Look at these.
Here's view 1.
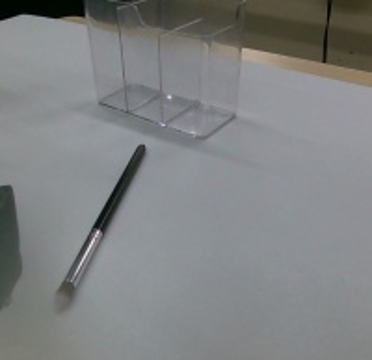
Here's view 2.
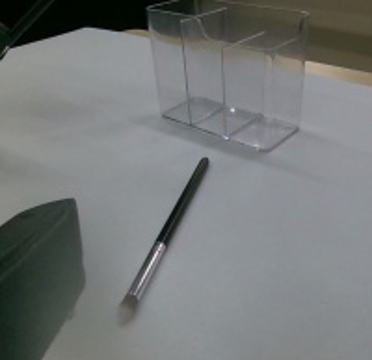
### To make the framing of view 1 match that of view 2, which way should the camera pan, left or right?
left

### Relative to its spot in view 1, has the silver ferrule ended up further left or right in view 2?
right

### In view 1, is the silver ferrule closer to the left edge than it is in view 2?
yes

